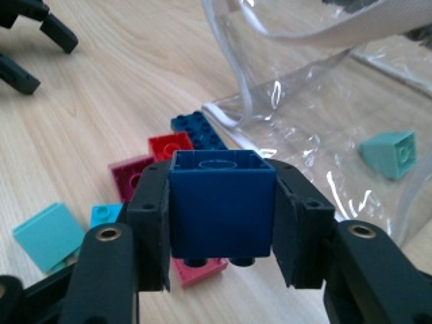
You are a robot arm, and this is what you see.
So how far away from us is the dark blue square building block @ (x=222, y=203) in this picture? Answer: 9 centimeters
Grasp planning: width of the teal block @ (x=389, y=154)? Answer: 5 centimeters
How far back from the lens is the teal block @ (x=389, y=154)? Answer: 25 centimeters
